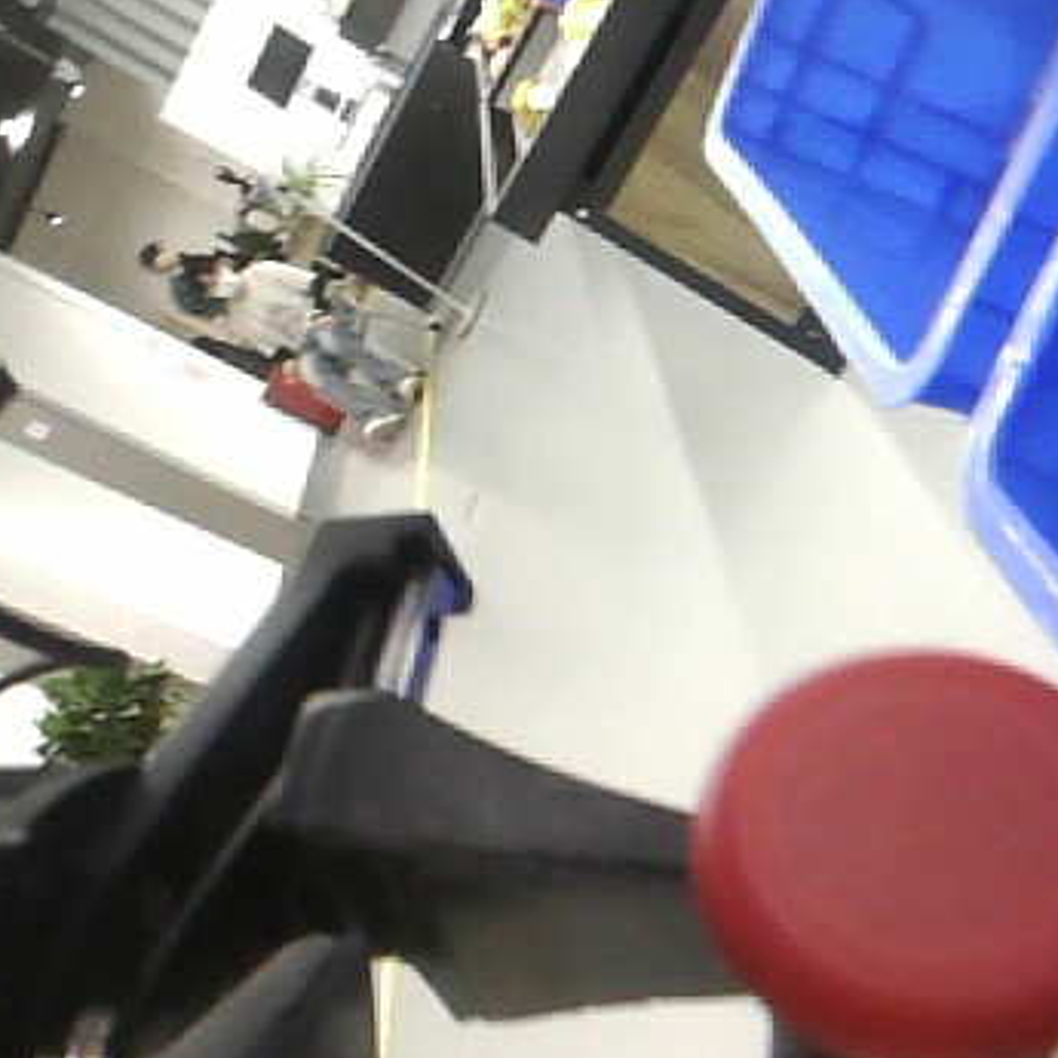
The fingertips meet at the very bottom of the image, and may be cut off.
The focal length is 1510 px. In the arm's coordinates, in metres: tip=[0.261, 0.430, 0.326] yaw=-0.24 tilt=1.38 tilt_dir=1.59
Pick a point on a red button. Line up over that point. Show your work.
Red button: at (936, 860)
Spot straight below the gripper: (778, 1032)
Error right in the image ≈ 0.014 m
Error up in the image ≈ 0.011 m
Image right, in the arm's axes = (cos(yaw), sin(yaw)) = (cos(-0.24), sin(-0.24)) = (0.971, -0.238)
Image up, in the arm's axes = (-sin(yaw), cos(yaw)) = (0.238, 0.971)
Move = error right × image right + error up × image up = 0.014 × (0.971, -0.238) + 0.011 × (0.238, 0.971) = (0.016, 0.007) m
Goal = tip + move = (0.261, 0.430) + (0.016, 0.007) = (0.277, 0.437) m
Length of the move = √(0.016² + 0.007²) = 0.017 m
Lined up before the move (within 0.02 m)? 0.017 < 0.02, so yes
